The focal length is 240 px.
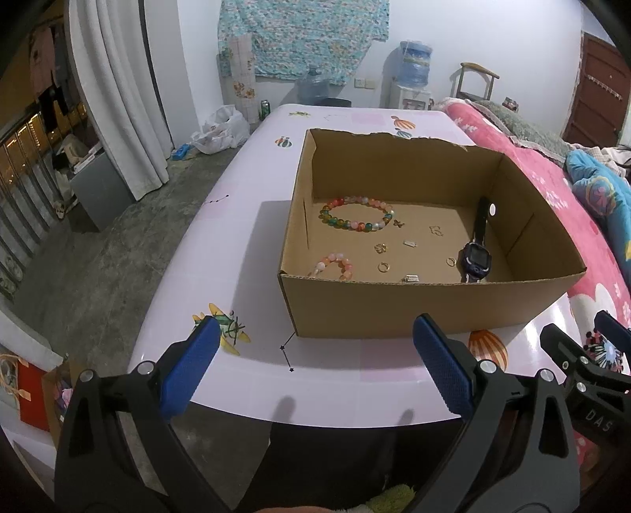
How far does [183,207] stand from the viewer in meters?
1.09

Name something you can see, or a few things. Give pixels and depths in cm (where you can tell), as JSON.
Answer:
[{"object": "larger bracelet", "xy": [357, 215]}, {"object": "pink bead bracelet", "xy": [335, 264]}, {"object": "dark watch", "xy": [475, 261], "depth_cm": 26.3}, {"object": "cardboard box", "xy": [394, 308], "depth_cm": 17.0}]

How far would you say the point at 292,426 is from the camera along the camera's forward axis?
182 millimetres

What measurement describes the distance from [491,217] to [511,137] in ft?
1.54

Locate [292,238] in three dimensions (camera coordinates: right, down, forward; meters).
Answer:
(-0.019, -0.009, 0.180)

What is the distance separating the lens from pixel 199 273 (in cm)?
27.5

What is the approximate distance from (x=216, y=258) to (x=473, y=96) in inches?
88.88

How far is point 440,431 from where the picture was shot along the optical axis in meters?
0.16

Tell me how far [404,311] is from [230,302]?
181 millimetres

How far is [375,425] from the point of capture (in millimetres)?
173

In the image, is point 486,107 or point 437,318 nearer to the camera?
point 437,318

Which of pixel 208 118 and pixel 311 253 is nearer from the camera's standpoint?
pixel 311 253

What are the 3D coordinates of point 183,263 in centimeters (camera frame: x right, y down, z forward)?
(-17.8, 1.7, 28.6)

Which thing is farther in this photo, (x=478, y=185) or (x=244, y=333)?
(x=478, y=185)

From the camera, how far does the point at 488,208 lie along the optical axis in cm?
32.4

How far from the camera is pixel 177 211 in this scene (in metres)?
1.07

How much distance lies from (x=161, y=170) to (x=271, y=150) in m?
1.12

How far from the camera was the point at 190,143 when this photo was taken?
1.49 m
